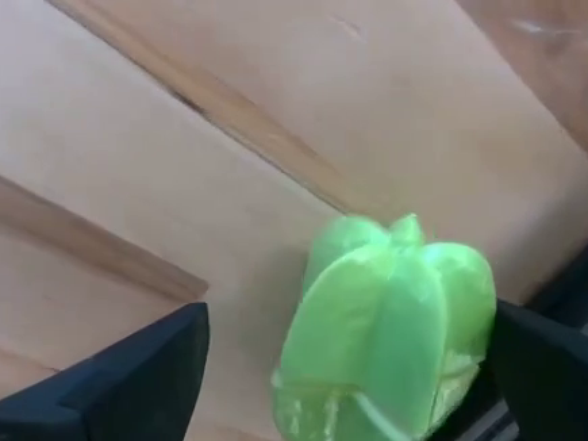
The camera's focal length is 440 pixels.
**Question:** Say how far the tool tip is from the close green ribbed toy pepper. (Unit: millimetres)
**Answer:** 17 mm.

